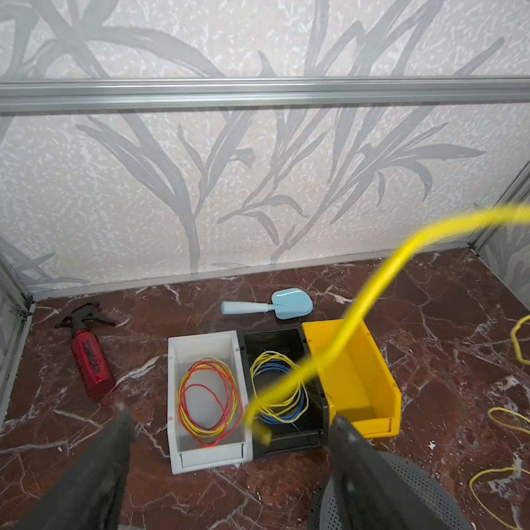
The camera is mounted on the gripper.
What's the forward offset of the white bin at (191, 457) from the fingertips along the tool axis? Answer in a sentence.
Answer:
Along the tool axis, the white bin at (191, 457) sits beyond the tool tip by 21 centimetres.
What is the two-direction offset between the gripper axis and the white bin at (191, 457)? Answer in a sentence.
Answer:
To line the gripper up with the white bin at (191, 457) in its own frame, it should move 5 centimetres to the left and 34 centimetres down.
